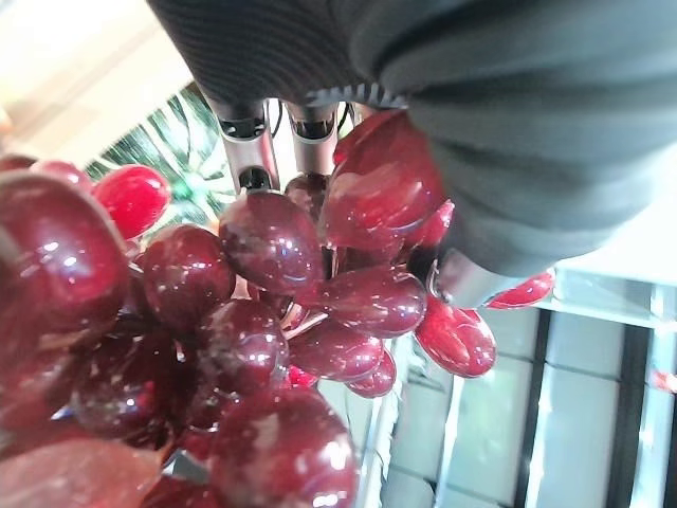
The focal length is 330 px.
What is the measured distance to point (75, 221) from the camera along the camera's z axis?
0.228ft

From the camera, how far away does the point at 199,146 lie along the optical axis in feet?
1.389

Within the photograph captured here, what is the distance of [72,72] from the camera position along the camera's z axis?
344 millimetres

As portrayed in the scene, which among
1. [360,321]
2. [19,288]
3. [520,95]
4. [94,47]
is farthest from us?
[94,47]

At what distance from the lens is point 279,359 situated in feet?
0.286

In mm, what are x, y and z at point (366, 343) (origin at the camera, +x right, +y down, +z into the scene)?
(6, 21, 101)

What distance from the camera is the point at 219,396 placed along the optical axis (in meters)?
0.084

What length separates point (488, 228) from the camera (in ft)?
0.216

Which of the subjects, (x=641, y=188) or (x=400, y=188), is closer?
(x=641, y=188)

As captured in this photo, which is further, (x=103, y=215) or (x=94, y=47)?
(x=94, y=47)

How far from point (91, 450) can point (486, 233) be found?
9.6cm

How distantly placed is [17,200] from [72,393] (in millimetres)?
42

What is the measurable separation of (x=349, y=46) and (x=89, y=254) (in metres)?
0.066

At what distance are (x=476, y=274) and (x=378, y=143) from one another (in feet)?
0.129

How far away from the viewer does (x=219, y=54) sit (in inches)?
2.57

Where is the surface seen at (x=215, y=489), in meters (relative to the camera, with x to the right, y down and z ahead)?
(-0.030, 0.049, 0.076)

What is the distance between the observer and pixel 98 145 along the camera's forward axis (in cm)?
33.2

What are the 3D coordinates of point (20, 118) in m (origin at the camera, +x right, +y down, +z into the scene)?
(-0.337, -0.163, 0.338)

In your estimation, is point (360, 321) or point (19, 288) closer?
point (19, 288)

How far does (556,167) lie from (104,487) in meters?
0.106

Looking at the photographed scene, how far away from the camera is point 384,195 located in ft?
0.250

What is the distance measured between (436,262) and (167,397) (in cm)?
7.9

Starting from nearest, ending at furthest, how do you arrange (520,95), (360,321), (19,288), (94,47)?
1. (520,95)
2. (19,288)
3. (360,321)
4. (94,47)
